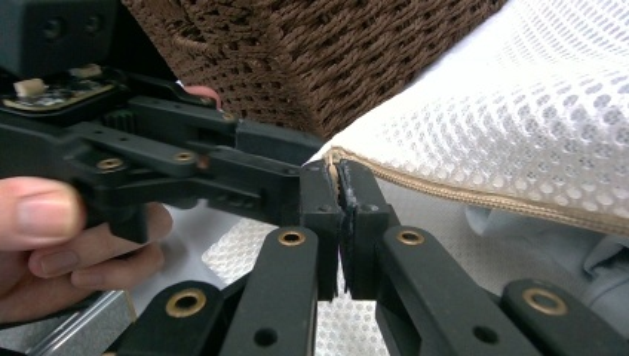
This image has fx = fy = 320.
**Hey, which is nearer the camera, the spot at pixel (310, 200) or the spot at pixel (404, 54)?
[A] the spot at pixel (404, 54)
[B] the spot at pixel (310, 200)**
[B]

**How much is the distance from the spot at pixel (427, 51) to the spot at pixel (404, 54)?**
0.025 metres.

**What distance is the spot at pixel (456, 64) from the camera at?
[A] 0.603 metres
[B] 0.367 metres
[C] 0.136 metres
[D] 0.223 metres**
[D]

